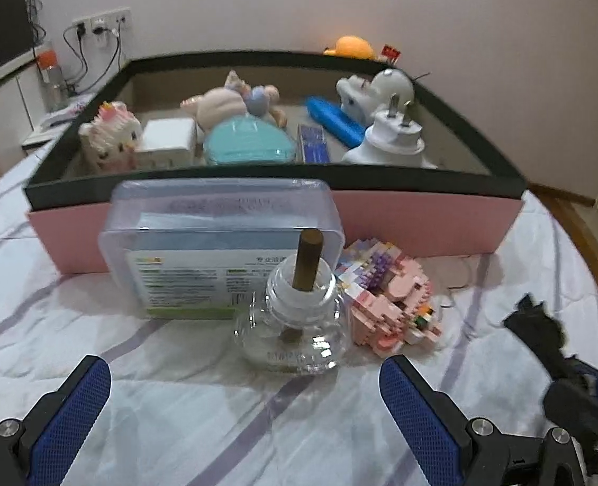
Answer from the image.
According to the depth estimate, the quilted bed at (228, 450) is 3.9 inches from the camera.
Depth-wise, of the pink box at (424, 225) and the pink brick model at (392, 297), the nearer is the pink brick model.
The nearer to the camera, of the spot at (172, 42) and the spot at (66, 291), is the spot at (66, 291).
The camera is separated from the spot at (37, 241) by 6.1 inches.
